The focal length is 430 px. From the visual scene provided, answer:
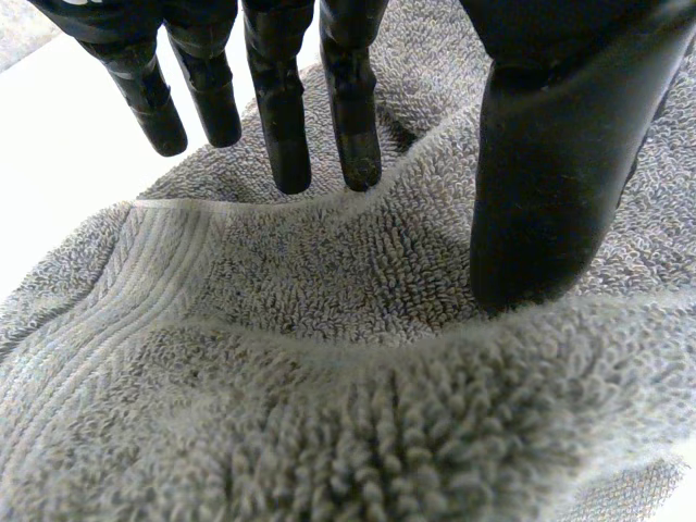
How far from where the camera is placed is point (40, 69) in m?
0.512

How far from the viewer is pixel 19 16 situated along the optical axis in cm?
55.9

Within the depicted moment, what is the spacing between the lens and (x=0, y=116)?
442 mm
